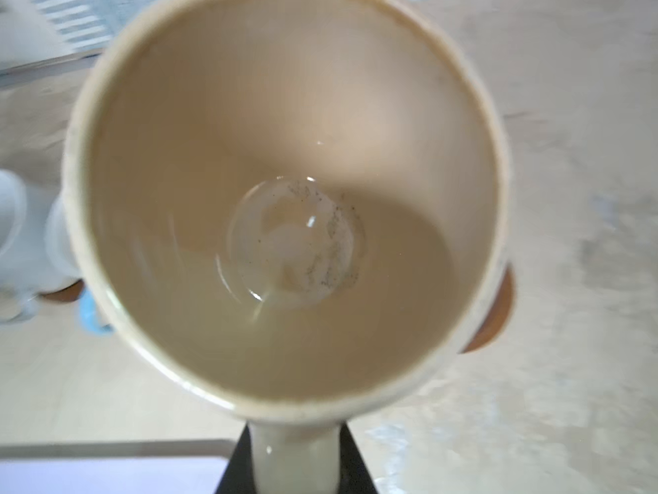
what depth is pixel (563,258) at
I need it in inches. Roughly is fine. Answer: 12 in.
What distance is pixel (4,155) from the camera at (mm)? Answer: 408 mm.
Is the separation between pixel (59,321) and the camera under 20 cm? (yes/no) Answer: No.
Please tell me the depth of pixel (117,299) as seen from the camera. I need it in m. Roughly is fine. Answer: 0.06 m.
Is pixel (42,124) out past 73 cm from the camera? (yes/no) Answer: No.
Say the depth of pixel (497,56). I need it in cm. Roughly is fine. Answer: 36 cm.
